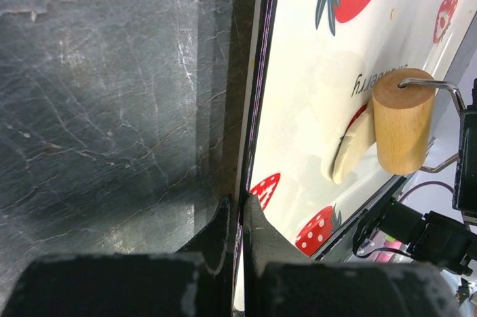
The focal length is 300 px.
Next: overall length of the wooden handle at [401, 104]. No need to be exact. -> 9 centimeters.
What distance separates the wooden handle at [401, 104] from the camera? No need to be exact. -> 21 centimeters.
